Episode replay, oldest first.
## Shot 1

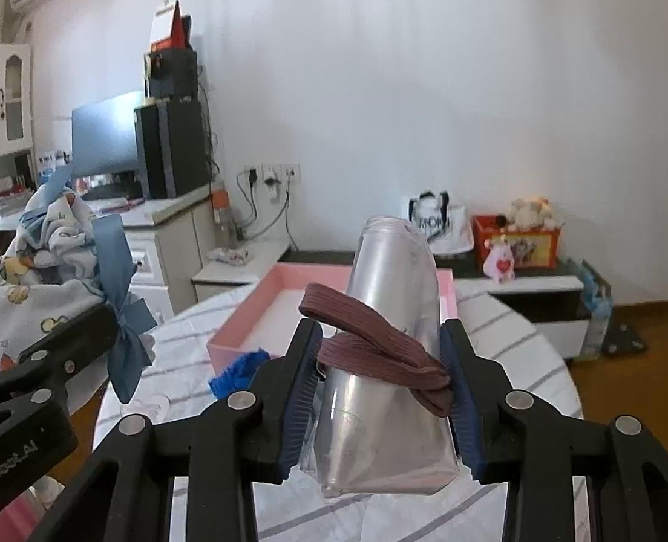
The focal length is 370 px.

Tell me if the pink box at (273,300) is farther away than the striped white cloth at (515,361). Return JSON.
{"result": true}
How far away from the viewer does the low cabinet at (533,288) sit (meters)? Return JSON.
{"result_m": 1.36}
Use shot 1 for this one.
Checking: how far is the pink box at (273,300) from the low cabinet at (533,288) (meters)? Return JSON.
{"result_m": 1.16}
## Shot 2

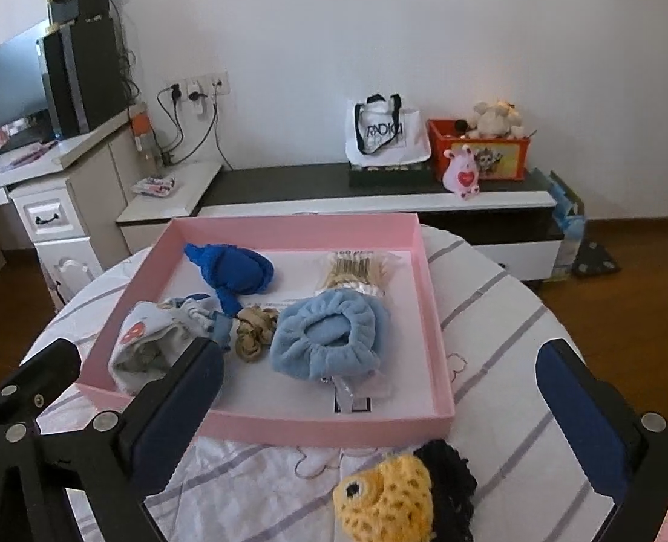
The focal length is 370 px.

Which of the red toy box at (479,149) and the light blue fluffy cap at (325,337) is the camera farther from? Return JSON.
{"result": "red toy box"}
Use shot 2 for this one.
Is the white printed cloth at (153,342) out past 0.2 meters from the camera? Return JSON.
{"result": true}
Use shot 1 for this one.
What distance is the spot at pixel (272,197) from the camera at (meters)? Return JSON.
{"result_m": 1.80}
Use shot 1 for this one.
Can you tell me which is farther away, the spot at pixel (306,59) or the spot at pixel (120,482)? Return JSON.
{"result": "spot at pixel (306,59)"}
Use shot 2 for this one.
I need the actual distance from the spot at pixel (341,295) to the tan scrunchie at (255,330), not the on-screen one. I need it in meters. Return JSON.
{"result_m": 0.09}
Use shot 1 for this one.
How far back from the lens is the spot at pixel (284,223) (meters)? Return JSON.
{"result_m": 1.85}
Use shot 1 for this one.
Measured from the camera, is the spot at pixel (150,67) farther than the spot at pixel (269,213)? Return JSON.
{"result": false}
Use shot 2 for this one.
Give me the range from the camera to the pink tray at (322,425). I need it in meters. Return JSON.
{"result_m": 0.24}
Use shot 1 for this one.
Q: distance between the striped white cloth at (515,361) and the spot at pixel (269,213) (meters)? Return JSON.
{"result_m": 1.55}
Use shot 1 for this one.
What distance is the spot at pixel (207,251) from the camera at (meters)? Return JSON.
{"result_m": 1.71}
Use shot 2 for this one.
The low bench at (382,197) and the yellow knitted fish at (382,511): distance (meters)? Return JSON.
{"result_m": 1.18}
